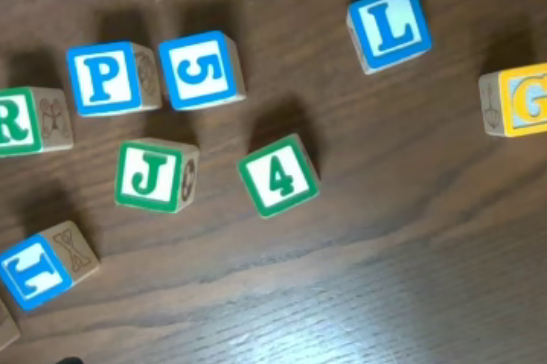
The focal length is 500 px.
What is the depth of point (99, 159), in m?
0.26
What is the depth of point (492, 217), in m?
0.26
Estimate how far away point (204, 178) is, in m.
0.26
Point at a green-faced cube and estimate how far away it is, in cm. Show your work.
Location: (20, 116)
Endpoints: (17, 89), (25, 154)
Size in the image = √((25 − 17)² + (154 − 89)²) = 65 px
Actual size ≈ 2.9 cm
Distance = focal length × actual size ÷ size in the image = 500 × 2.9 ÷ 65 = 22.3 cm
